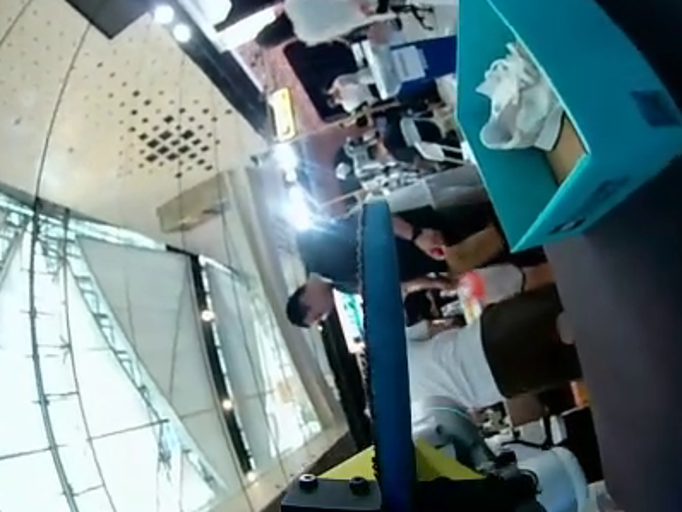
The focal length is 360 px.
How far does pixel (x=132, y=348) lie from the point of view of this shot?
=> Approximately 4.52 m
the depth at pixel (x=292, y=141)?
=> Approximately 6.21 m
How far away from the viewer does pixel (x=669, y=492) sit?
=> Approximately 0.31 m
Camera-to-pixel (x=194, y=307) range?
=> Approximately 5.81 m
